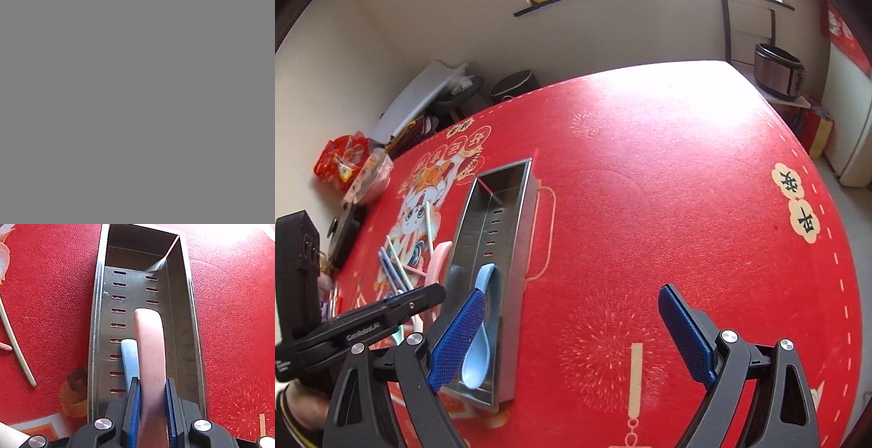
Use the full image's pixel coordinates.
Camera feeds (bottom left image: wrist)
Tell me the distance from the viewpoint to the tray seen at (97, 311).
Around 168mm.
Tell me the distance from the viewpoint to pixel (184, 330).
Around 204mm.
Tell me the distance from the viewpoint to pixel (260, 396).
Around 231mm.
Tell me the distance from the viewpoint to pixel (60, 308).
Around 202mm.
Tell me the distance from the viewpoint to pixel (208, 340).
Around 238mm.
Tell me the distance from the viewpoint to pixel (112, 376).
Around 192mm.
